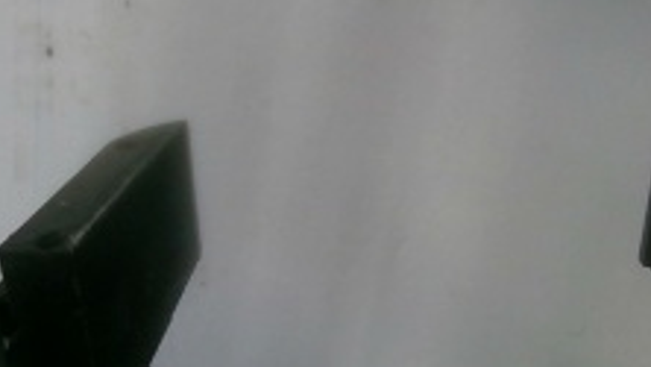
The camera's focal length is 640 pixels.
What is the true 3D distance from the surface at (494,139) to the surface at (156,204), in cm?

Estimated: 18.6 centimetres.

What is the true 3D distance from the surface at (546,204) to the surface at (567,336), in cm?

Estimated: 5.9 centimetres.

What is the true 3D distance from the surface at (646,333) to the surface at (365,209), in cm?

Estimated: 12.9 centimetres.

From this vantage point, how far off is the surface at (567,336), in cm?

Around 26.7 centimetres.

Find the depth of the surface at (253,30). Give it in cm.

About 25.0 centimetres from the camera.

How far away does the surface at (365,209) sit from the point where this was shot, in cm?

About 26.3 centimetres.

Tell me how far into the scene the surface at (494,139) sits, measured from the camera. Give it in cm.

Close to 25.0 centimetres.

